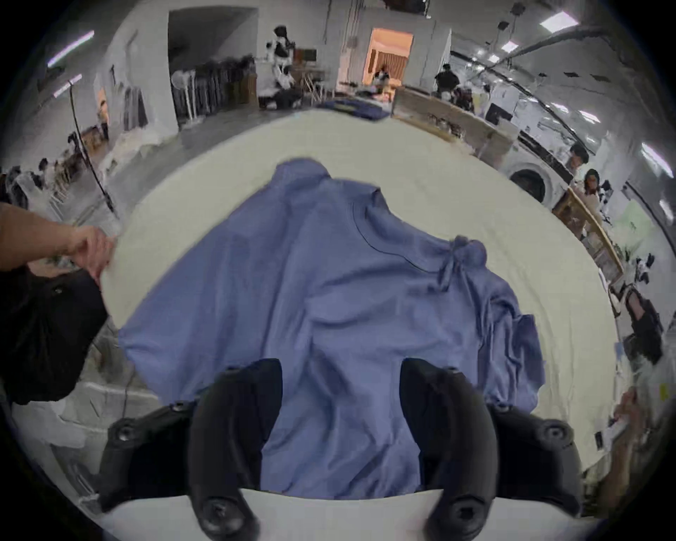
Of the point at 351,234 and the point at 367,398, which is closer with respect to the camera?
the point at 367,398

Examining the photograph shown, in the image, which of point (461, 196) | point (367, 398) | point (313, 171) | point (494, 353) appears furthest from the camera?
point (461, 196)

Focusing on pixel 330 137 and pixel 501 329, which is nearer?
pixel 501 329

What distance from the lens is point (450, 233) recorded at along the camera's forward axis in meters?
0.290

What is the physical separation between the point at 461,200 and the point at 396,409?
40.3cm

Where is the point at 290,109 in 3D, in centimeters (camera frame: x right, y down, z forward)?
(-74.6, -253.8, 241.5)

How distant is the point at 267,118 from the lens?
6.918ft

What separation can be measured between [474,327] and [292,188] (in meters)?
0.293

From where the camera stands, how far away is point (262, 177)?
296 mm

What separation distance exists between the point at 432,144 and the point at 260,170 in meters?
0.585

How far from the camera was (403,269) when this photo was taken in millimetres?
227

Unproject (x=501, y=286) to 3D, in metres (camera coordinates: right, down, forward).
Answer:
(0.229, 0.022, 0.221)

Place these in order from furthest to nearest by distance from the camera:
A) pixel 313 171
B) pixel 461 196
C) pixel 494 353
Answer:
pixel 461 196
pixel 313 171
pixel 494 353

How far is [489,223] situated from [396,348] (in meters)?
0.357

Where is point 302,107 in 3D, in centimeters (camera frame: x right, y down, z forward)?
(-56.3, -259.6, 247.4)

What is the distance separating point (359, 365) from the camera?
169 mm

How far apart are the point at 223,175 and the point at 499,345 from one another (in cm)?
49.4

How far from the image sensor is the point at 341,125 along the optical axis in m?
0.488

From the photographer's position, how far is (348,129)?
474 mm

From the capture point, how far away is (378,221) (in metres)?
0.248

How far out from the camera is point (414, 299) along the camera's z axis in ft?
0.700

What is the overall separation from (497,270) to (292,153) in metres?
0.435

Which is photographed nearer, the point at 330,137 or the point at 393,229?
the point at 393,229
